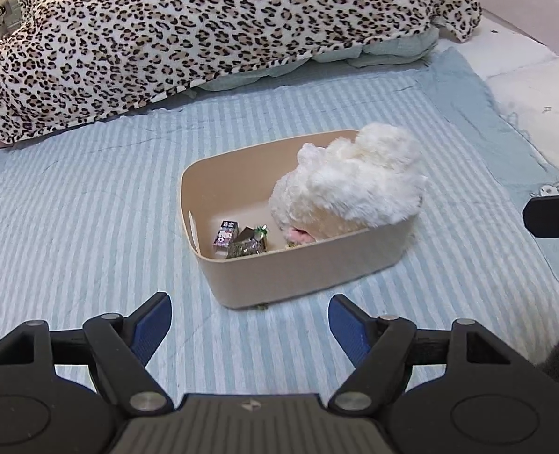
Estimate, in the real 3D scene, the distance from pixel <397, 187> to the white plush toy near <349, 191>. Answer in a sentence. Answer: The estimated distance from the white plush toy near <349, 191> to pixel <397, 187> is 69 millimetres.
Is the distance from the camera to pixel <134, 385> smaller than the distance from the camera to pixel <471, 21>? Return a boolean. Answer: True
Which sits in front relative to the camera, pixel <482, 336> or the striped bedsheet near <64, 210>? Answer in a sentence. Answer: Of pixel <482, 336> and the striped bedsheet near <64, 210>, the one in front from the camera's view is pixel <482, 336>.
